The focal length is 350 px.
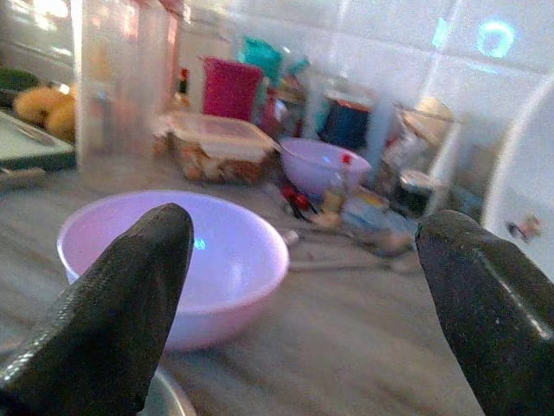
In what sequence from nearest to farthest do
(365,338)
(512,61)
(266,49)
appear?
(365,338) → (512,61) → (266,49)

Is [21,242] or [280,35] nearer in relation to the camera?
[21,242]

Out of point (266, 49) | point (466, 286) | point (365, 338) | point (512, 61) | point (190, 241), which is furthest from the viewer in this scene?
point (266, 49)

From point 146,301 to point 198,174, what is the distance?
419 millimetres

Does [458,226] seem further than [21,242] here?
No

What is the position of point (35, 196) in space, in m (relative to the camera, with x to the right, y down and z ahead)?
(-0.247, -0.007, 0.357)

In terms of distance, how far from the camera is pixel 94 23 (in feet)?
1.157

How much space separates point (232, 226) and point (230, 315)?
0.104 metres

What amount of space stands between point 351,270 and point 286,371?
0.155 meters

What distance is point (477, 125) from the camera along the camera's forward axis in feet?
1.846

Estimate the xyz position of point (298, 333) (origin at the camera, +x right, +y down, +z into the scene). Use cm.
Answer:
(1.6, 9.6, 25.7)

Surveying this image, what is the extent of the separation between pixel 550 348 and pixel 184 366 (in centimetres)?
19.9

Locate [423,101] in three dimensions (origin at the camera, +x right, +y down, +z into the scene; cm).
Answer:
(24.8, -17.0, 58.7)

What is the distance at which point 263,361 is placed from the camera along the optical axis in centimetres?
22.7

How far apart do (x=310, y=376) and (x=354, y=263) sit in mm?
160

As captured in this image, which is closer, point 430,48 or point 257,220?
point 257,220

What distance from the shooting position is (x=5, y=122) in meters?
0.489

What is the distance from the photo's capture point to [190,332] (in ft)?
0.615

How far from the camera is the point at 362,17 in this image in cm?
63.3

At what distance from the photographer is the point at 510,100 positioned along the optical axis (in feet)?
1.786

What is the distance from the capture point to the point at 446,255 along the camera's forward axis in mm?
82

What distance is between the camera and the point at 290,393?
0.687 feet

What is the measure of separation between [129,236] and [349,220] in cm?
40.3
